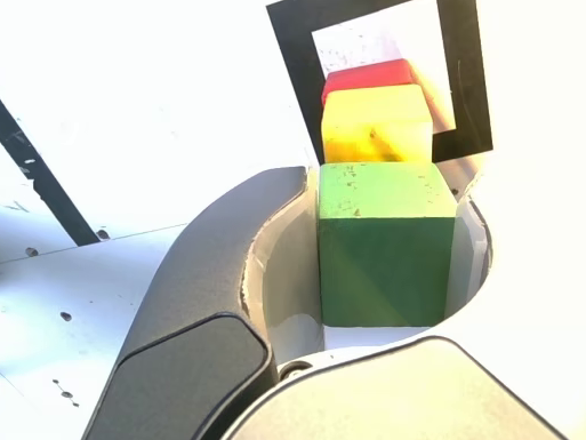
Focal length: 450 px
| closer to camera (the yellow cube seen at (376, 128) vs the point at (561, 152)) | The yellow cube seen at (376, 128) |
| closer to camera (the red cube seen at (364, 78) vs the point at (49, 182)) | The red cube seen at (364, 78) |
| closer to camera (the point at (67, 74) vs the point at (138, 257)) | The point at (67, 74) |
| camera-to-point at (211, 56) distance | 23.6 cm |
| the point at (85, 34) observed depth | 24.0 cm |
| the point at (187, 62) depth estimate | 24.0 cm |
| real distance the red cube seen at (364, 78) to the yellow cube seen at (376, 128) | 6.2 cm |
